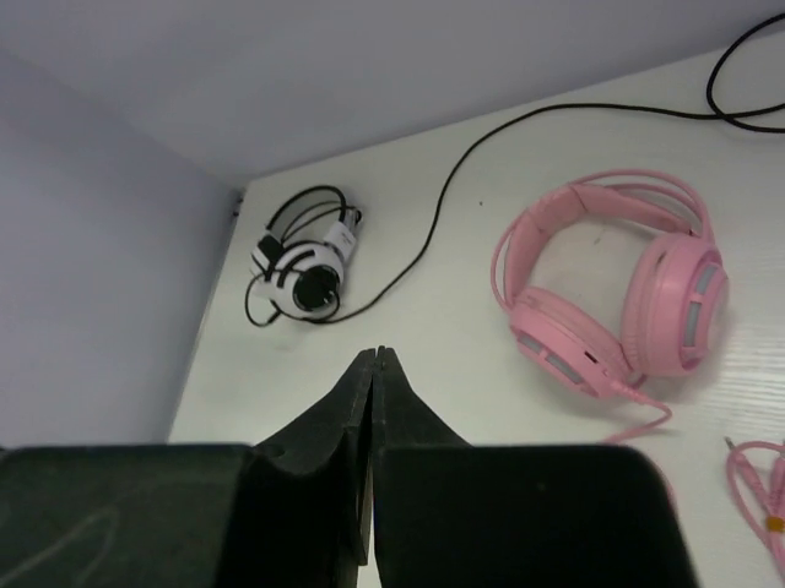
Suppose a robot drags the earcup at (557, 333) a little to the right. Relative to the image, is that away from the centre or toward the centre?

Away from the centre

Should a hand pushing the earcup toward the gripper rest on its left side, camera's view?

No

